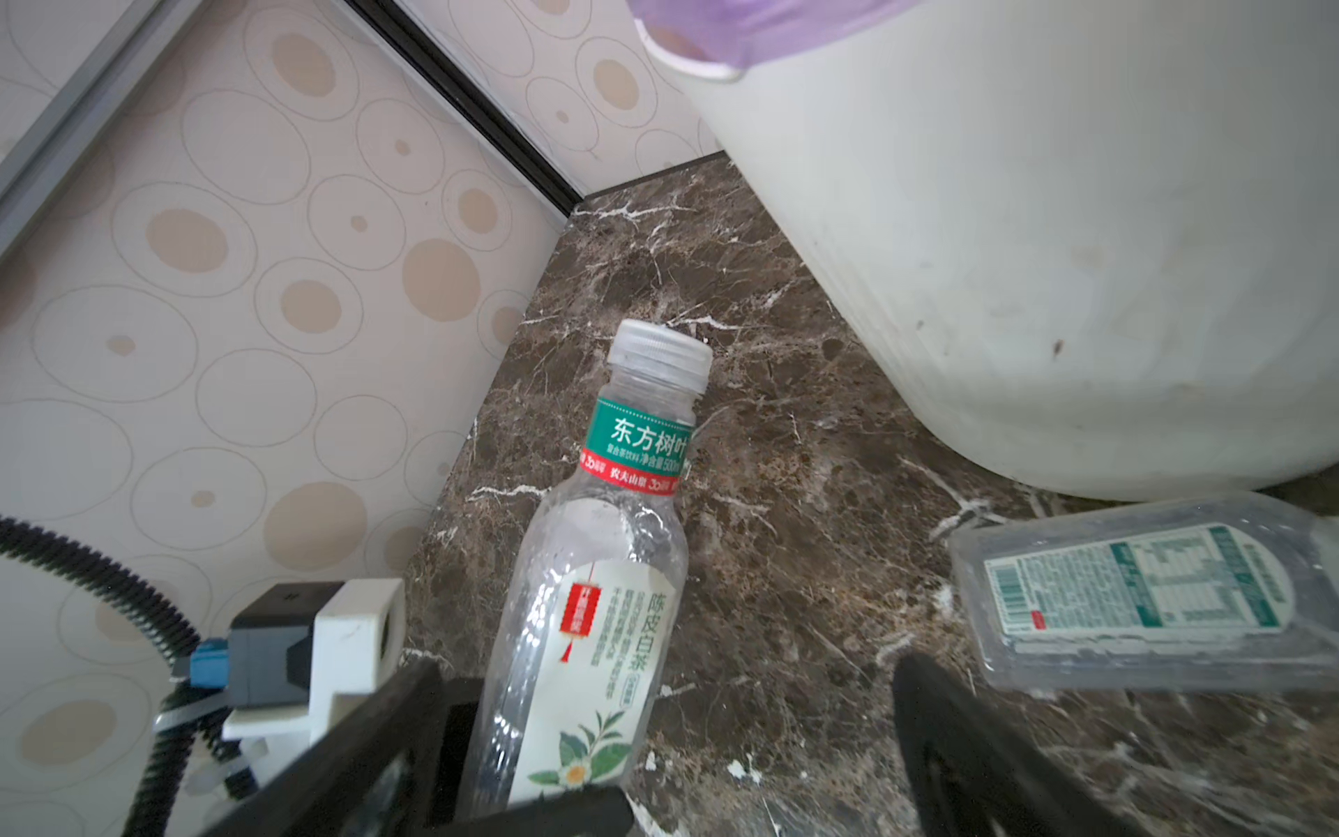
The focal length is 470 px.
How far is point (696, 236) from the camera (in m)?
0.50
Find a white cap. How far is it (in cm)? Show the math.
Pixel: (660, 351)
Edge pixels: (613, 339), (709, 371)
Span in pixels = √((709 - 613)² + (371 - 339)²) = 101 px
Actual span ≈ 3.8 cm
Depth = focal length × actual span / span in pixels = 470 × 3.8 / 101 = 17.7 cm
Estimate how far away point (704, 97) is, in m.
0.11
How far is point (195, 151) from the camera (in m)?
0.47
